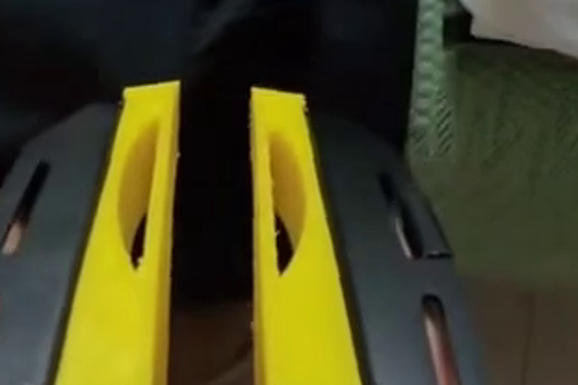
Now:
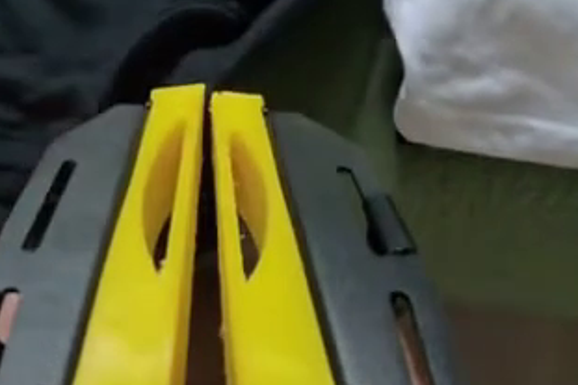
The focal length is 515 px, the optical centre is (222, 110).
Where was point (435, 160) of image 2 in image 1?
[501, 78]
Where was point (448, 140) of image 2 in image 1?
[550, 34]
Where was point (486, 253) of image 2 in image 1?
[548, 212]
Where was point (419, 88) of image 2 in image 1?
out of view
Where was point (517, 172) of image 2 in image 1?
out of view
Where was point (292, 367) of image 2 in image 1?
moved
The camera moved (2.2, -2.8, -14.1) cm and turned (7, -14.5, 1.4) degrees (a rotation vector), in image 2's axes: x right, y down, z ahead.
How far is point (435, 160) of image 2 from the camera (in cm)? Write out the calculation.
Same point in image 1: (501, 78)
Lens distortion: too large to triangulate
Depth ~ 29.6 cm
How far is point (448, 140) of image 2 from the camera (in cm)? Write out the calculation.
Same point in image 1: (550, 34)
Lens distortion: too large to triangulate
Depth ~ 26.0 cm
